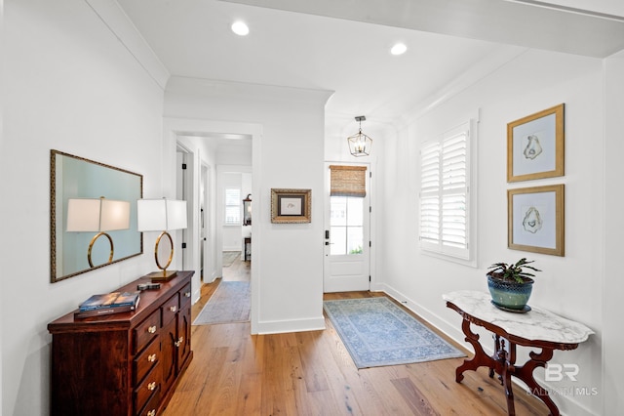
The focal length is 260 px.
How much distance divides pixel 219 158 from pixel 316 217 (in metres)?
3.05

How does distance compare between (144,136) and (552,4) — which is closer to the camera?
(552,4)

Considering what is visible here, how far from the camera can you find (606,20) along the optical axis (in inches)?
51.5

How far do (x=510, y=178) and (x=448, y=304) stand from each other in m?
1.18

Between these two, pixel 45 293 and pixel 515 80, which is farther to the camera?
pixel 515 80

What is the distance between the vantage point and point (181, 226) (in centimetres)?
221

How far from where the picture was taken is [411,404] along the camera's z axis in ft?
6.27

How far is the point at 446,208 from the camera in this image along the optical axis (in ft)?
9.89

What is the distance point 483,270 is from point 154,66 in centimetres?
364

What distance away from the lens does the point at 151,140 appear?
256cm

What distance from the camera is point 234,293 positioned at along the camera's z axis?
4418 millimetres

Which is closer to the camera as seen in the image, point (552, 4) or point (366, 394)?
point (552, 4)

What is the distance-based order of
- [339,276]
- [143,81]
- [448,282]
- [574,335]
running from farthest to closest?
[339,276], [448,282], [143,81], [574,335]

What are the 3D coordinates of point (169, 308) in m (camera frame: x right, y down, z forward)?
(-1.05, 0.74, 1.95)

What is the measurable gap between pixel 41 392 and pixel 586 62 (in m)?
3.67

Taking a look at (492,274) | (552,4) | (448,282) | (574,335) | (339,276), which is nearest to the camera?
(552,4)

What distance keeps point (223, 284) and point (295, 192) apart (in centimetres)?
285

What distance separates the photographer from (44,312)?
132 cm

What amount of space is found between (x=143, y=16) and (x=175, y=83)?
3.07ft

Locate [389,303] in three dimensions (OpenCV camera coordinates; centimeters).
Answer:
(116, 142, 394)

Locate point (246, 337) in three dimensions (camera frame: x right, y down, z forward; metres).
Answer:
(-0.72, 1.42, 2.91)

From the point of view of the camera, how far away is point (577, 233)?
1783 mm

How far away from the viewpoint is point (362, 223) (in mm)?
4559
